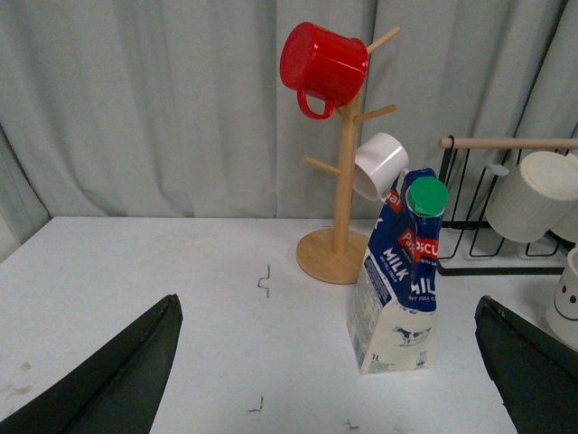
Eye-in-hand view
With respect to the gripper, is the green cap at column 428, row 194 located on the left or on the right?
right
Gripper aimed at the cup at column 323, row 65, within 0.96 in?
no
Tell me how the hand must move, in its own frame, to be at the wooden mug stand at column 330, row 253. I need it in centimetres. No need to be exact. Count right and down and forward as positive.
(5, 23, 36)
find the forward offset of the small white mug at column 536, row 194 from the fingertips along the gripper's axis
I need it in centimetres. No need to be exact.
29
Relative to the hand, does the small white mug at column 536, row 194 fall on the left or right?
right
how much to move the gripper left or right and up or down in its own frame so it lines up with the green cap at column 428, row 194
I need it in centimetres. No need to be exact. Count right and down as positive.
(10, 5)
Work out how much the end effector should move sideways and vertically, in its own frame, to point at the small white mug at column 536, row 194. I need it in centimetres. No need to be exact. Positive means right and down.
(28, 11)
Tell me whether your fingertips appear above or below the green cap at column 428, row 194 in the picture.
below
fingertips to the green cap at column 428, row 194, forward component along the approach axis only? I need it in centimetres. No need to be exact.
18
